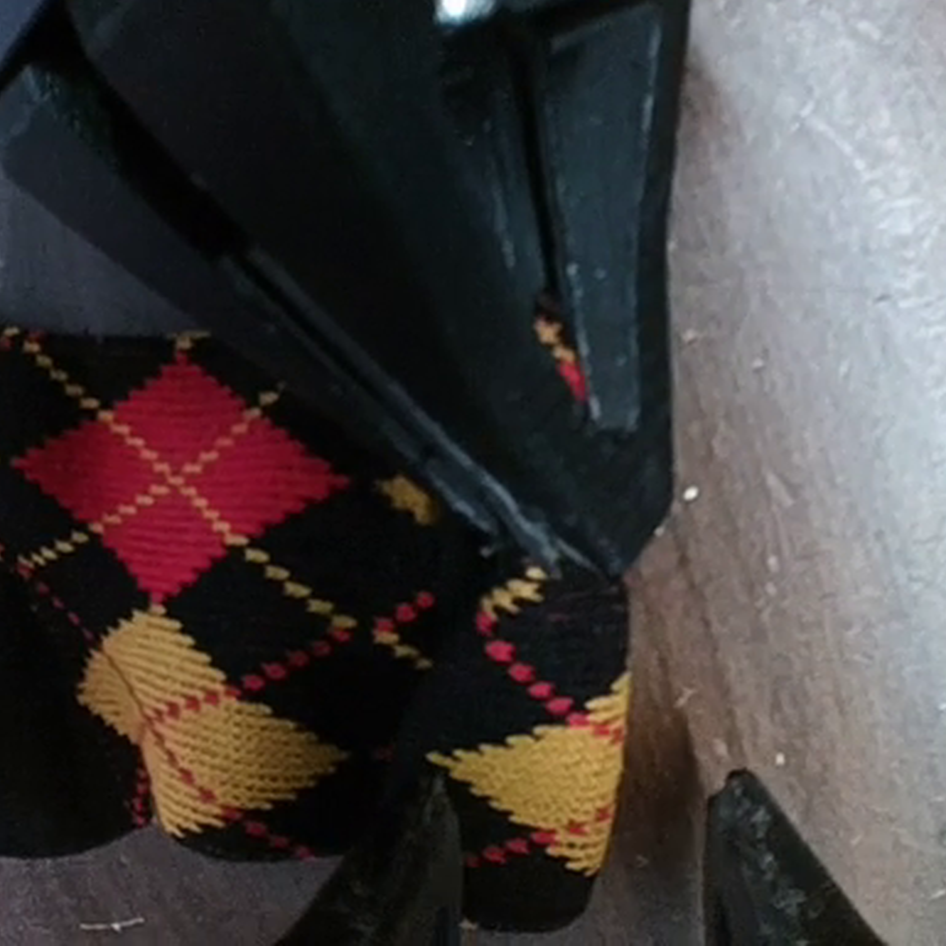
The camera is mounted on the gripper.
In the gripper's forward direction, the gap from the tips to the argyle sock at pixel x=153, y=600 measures 1.8 cm.
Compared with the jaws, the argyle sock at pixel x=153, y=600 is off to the left.
